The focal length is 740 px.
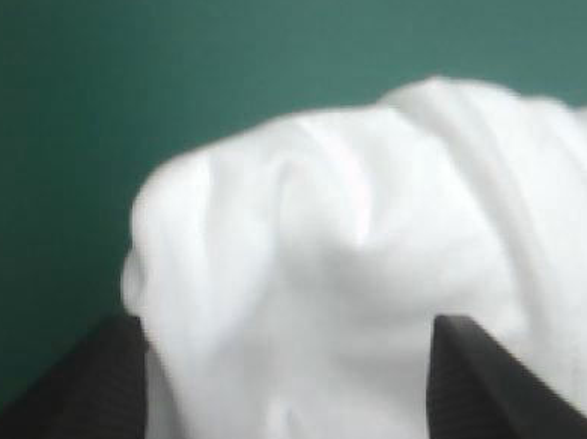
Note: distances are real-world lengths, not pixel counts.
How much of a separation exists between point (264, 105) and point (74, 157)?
5.7 centimetres

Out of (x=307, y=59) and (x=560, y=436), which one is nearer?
(x=560, y=436)

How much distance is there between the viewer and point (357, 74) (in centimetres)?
22.2

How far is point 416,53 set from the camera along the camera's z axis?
0.22 metres

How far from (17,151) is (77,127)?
19mm

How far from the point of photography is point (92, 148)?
0.711ft

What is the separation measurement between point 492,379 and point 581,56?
0.517ft

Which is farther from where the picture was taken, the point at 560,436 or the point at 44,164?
the point at 44,164

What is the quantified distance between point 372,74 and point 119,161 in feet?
0.26

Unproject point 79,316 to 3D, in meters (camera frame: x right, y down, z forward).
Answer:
(-0.059, 0.027, 0.208)

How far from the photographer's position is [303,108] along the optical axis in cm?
22.1

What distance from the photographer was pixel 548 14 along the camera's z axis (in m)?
0.23

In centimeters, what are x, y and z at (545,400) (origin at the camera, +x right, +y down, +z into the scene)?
(3.0, 2.2, 9.1)

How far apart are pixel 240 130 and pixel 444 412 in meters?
0.13

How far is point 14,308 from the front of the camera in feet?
0.69

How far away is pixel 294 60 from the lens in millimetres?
222

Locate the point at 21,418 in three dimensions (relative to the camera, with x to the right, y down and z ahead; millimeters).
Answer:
(-31, 23, 86)

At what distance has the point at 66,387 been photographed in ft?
0.30

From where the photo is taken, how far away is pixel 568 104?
0.22 metres

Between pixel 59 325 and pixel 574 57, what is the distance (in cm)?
16.9

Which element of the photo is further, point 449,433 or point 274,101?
point 274,101
